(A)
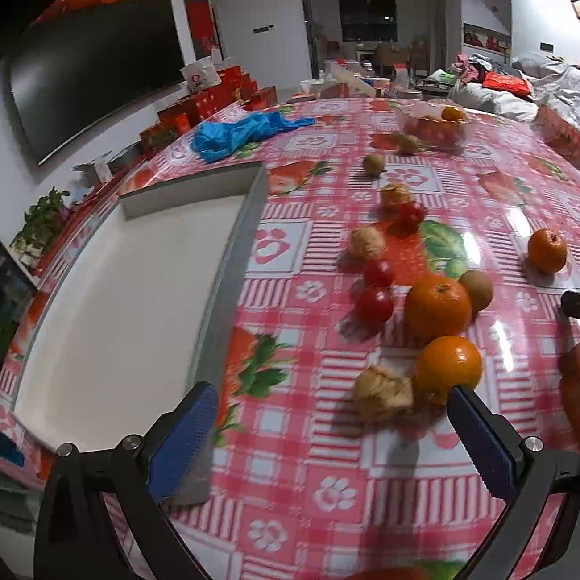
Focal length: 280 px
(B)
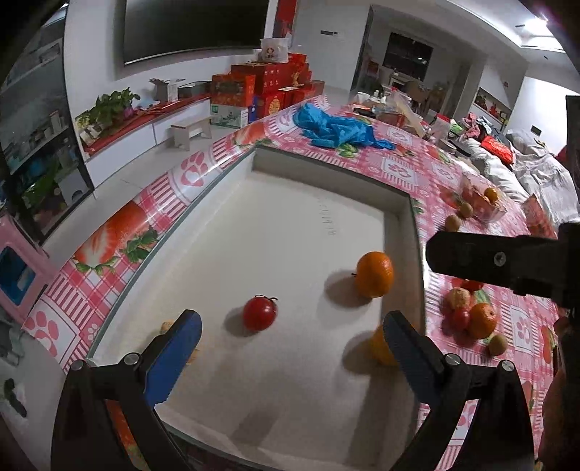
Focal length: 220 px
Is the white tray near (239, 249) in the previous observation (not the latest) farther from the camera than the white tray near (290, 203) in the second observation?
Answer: nope
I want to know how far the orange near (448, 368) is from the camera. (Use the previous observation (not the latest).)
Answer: 115 mm
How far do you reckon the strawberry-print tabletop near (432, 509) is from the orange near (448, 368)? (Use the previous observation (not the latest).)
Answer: 72 mm
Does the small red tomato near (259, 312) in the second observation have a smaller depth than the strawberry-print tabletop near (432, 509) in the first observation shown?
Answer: nope
